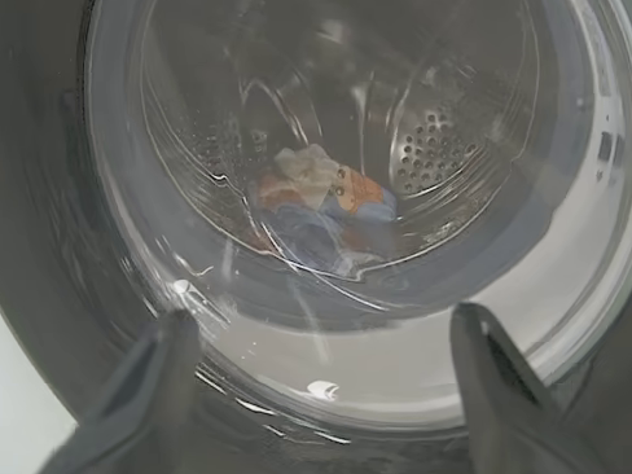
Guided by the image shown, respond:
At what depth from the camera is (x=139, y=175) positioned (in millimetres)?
397

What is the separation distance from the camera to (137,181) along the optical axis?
1.302 ft

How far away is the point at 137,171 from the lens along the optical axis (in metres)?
0.395

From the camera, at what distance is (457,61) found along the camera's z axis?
1.296 feet

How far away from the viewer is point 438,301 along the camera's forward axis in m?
0.405

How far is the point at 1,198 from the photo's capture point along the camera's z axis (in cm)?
36.5

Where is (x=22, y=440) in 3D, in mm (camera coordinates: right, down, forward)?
(-224, 155, 490)

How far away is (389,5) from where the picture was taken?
38.2cm

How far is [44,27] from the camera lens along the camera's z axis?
32.7 cm

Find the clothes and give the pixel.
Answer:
[317, 201]
